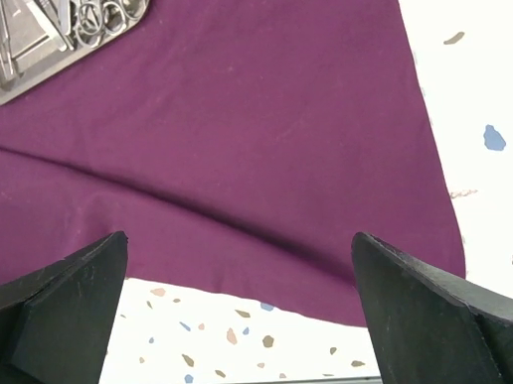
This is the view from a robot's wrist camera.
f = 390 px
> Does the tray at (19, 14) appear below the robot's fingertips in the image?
No.
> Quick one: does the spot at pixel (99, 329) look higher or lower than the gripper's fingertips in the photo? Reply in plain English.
In the photo, the spot at pixel (99, 329) appears lower than the gripper's fingertips.
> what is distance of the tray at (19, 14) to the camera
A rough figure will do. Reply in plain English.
It's 381 mm away.
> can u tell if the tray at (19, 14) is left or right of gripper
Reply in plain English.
Looks like left.
